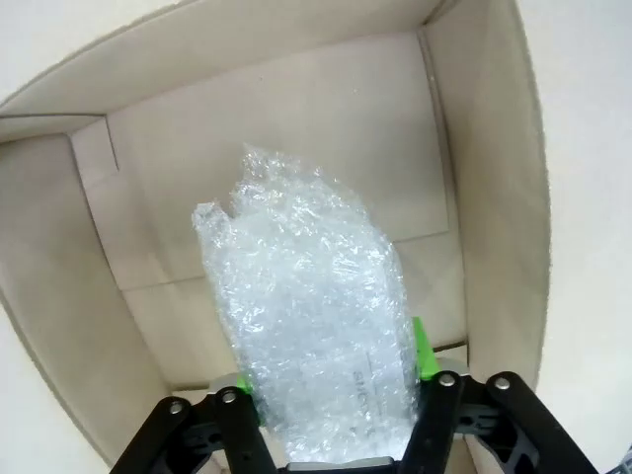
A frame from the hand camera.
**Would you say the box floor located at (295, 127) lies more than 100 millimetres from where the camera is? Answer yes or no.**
Yes

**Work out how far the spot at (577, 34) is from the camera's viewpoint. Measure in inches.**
3 inches

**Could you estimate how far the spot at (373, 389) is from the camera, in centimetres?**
10 centimetres

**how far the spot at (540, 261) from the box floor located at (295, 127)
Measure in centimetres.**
15 centimetres

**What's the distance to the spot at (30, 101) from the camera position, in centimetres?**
11 centimetres

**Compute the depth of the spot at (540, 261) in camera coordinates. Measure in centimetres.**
12 centimetres

